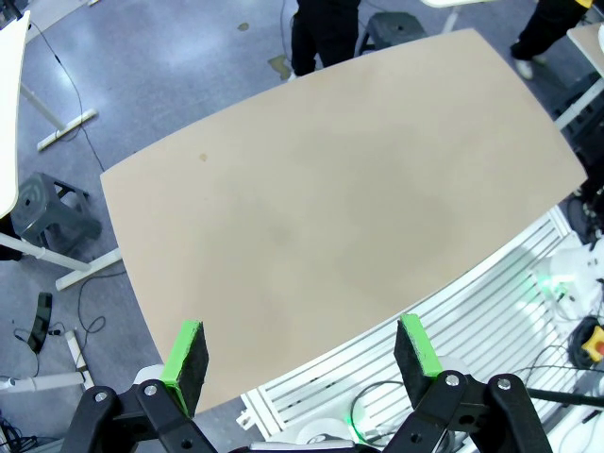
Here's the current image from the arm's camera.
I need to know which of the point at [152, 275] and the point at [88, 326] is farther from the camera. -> the point at [88, 326]
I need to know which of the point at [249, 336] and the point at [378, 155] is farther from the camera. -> the point at [378, 155]
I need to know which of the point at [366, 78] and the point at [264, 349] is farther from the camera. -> the point at [366, 78]
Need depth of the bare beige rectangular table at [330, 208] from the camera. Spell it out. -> seventy-one centimetres
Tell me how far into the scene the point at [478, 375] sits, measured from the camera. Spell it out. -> seventy-four centimetres
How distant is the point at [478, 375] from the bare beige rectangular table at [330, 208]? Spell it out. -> fifty-seven centimetres
